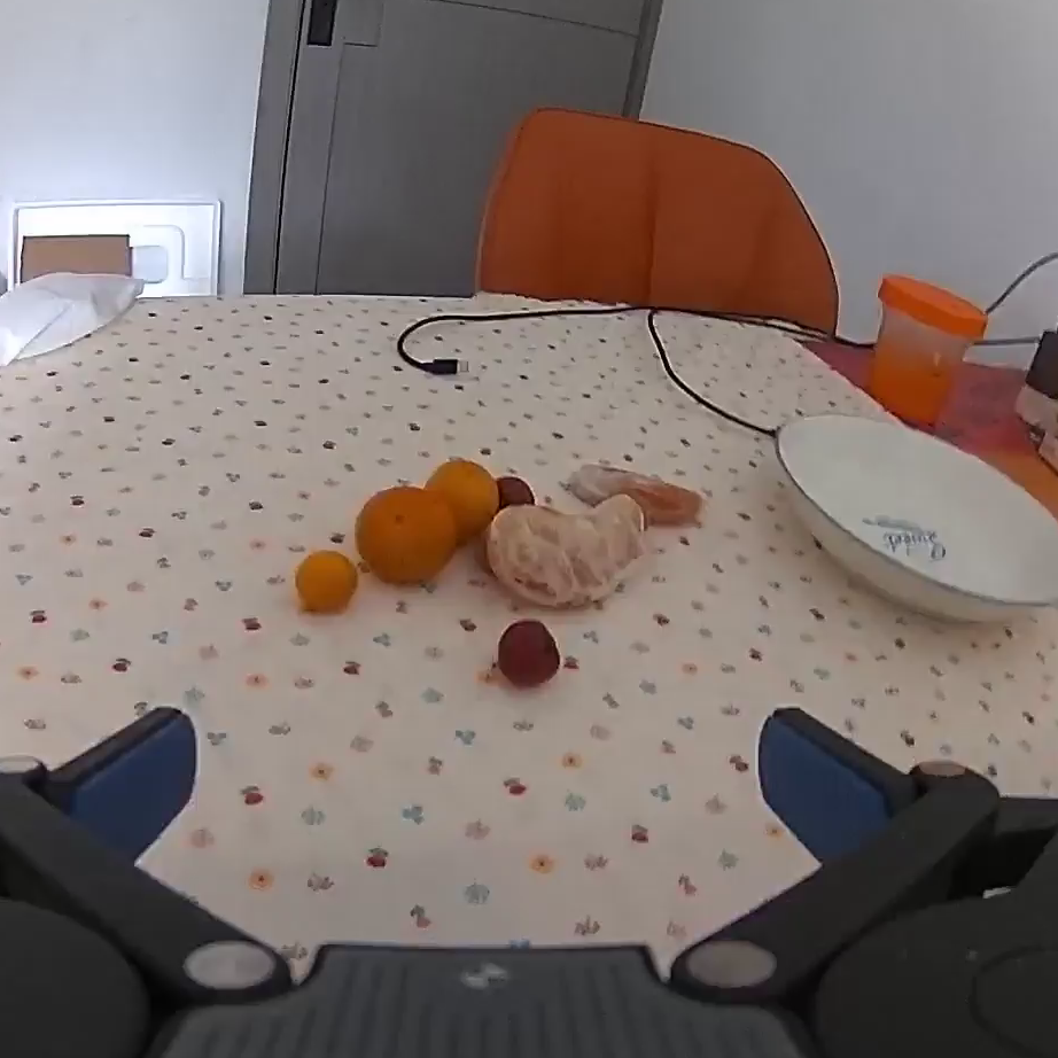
Q1. To pick up the small orange fruit near (406,526), how wide is it across (cm)? Roughly is fine. Reply in plain English.
A1. Best guess: 4 cm.

Q2. What's the depth to the white plate near (928,526) (cm)? Roughly is fine. Reply in plain English.
A2. It's 49 cm away.

Q3. Between the orange-lidded jar near (928,328) and the small orange fruit near (406,526), which is further from where the shot was taken? Reply in plain English.
A3. The orange-lidded jar, by depth.

